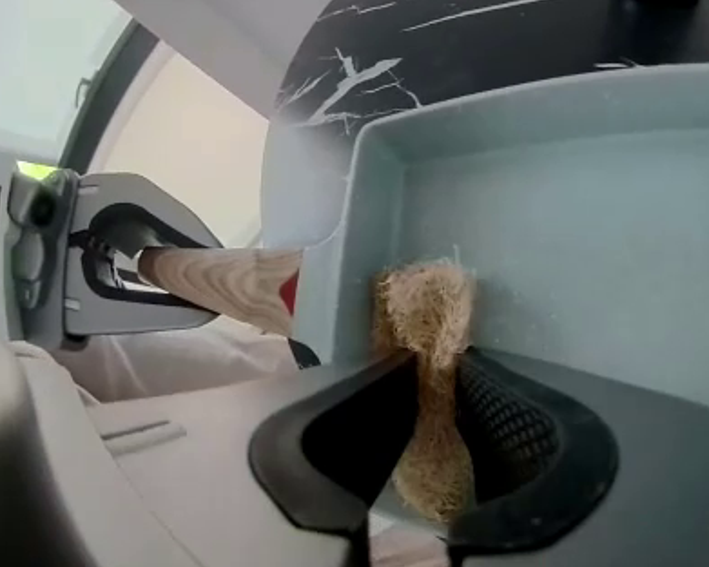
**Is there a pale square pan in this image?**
Yep

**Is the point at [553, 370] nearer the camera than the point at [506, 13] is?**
Yep

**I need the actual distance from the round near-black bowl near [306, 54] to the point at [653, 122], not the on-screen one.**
I can't spot any round near-black bowl.

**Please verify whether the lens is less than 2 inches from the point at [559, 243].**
Nope

